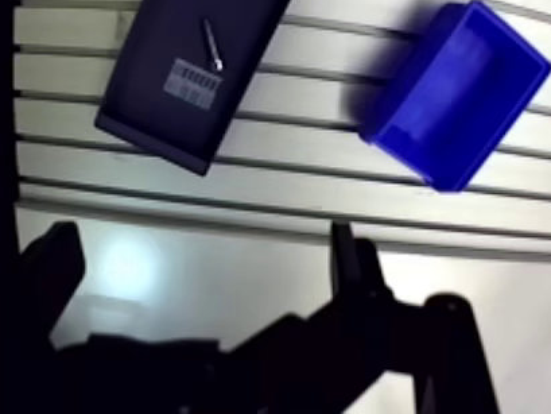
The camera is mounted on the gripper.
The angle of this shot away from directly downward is 23°.
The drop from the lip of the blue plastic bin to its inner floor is 73 mm.
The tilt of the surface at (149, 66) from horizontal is 0°.
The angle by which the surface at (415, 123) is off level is 2°.
